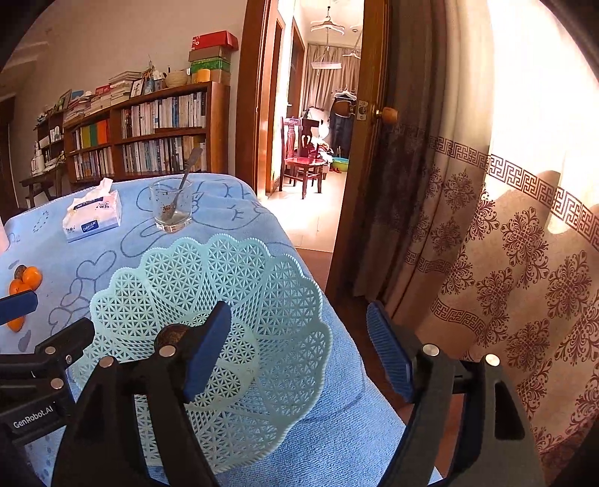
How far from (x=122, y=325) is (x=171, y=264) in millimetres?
86

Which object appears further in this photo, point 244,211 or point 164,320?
point 244,211

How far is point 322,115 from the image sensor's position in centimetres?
422.6

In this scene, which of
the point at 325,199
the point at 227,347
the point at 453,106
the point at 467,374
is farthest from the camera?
the point at 325,199

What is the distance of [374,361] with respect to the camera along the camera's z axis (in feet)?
2.834

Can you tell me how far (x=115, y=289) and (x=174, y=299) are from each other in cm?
6.7

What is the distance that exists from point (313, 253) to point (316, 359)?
1584mm

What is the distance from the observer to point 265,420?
11.6 cm

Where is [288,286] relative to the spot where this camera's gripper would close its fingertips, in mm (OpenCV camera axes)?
(-9, -1, 66)

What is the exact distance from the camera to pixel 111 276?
0.769ft

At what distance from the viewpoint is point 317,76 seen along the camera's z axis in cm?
388.9

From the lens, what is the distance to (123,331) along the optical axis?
0.534 feet

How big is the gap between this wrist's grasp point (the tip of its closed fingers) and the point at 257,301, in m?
0.092

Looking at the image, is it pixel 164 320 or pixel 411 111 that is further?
pixel 411 111

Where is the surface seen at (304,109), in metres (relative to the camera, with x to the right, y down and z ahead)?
(0.168, -2.910, 4.312)

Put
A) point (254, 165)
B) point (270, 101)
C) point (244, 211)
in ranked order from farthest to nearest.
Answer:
point (270, 101) → point (254, 165) → point (244, 211)

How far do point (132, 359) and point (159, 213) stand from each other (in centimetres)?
23.9

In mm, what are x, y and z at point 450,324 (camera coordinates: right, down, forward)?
(432, 221, 512)

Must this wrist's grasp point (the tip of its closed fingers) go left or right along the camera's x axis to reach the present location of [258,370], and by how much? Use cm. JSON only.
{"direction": "left", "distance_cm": 3.3}

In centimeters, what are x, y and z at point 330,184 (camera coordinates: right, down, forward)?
(49.1, -89.8, 329.5)

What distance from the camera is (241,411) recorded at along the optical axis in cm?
13.2

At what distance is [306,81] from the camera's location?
12.918ft

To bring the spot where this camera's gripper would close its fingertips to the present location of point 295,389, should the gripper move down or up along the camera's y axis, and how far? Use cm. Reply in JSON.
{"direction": "down", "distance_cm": 5.7}

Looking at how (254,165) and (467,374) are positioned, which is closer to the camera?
(467,374)

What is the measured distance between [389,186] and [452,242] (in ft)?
1.170

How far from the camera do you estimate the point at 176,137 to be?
1112 millimetres

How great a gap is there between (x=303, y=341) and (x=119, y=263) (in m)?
0.277
